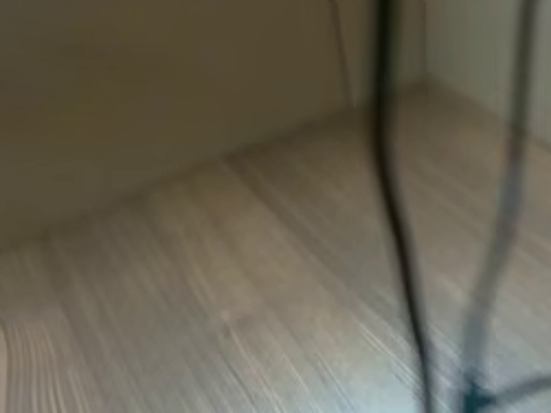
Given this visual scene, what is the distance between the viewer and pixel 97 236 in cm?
76.8

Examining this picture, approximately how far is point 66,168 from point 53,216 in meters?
0.058

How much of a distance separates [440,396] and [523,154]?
0.320 metres

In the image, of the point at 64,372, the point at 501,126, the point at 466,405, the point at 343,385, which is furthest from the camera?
the point at 501,126

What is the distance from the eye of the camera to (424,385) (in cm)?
51.8

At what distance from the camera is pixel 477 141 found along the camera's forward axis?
75.8 cm

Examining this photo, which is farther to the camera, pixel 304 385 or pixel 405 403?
pixel 304 385

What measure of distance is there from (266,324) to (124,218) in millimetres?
249

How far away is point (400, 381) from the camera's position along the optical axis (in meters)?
0.525

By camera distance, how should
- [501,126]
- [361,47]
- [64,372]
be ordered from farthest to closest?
[361,47] > [501,126] > [64,372]

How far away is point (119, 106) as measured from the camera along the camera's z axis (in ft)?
2.515

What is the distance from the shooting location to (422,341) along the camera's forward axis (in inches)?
21.75

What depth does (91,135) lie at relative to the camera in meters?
0.767

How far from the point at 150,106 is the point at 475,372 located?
0.447 meters

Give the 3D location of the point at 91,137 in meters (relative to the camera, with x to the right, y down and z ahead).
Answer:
(-0.188, -0.070, 0.768)

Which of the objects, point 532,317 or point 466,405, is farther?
point 532,317

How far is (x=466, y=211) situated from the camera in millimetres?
669

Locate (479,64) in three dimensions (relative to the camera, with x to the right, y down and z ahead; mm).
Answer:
(229, -157, 785)

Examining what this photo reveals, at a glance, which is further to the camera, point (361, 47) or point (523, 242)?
point (361, 47)

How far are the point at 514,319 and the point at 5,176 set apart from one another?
0.517 metres

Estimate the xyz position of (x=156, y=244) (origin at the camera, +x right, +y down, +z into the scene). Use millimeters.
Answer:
(-117, 40, 734)

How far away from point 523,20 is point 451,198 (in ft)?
0.613

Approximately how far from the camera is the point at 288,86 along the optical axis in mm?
832
